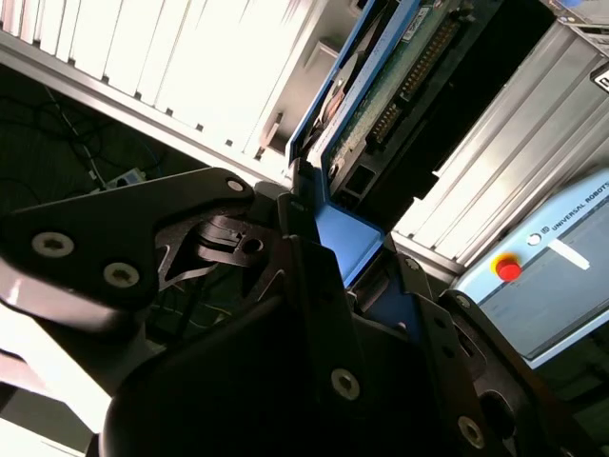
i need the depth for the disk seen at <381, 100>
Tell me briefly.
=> Around 130 millimetres.
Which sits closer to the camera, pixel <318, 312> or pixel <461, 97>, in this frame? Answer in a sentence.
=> Pixel <318, 312> is in front.
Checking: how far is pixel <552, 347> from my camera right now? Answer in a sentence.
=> The camera is 583 millimetres from pixel <552, 347>.
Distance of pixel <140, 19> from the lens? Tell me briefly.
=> Approximately 408 millimetres.
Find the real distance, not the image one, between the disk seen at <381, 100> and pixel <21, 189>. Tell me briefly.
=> ~1727 millimetres
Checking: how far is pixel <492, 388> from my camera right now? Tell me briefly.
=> Estimated at 101 millimetres.
